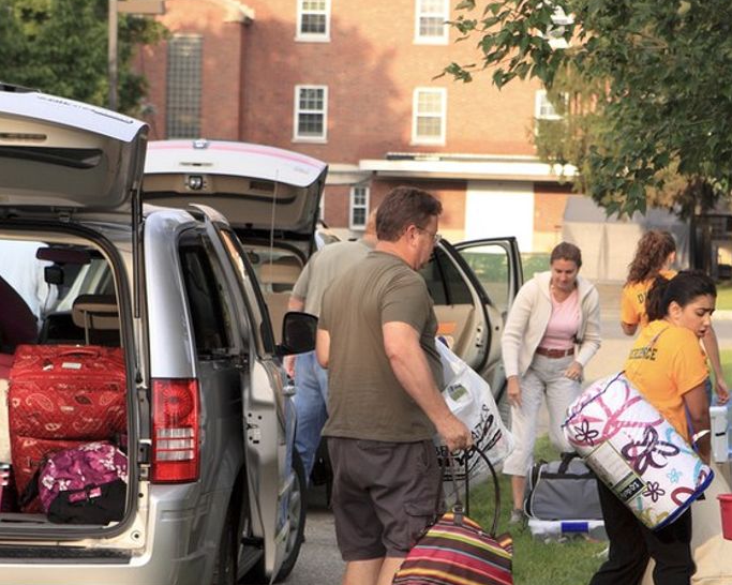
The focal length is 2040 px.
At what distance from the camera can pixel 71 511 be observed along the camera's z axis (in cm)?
761

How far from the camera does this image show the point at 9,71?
40.6 metres

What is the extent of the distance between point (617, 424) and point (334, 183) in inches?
2241

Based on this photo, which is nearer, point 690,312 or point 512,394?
point 690,312

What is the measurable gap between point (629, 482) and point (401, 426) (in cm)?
90

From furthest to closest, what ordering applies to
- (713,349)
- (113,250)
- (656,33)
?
1. (656,33)
2. (713,349)
3. (113,250)

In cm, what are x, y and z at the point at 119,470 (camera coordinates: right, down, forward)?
(-95, 69, 784)

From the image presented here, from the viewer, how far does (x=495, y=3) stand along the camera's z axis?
12135 mm

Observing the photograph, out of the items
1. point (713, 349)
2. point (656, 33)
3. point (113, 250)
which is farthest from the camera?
point (656, 33)

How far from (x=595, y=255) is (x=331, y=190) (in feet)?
29.6

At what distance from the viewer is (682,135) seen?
521 inches

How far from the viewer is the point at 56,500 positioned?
7.69m

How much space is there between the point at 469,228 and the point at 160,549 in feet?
187

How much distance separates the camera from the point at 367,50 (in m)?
64.6

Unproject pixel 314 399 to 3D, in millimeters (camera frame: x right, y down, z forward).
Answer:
(-295, 611, 11710)

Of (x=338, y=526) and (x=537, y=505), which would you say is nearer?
(x=338, y=526)

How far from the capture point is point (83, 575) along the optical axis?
7.12 metres

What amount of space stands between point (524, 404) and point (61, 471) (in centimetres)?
482

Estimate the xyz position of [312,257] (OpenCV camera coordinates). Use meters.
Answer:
(-0.30, -0.19, 11.40)

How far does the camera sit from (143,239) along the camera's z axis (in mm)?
7519

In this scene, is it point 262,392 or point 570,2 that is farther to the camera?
point 570,2

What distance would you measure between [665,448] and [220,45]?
56123 millimetres

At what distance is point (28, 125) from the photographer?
6.96m
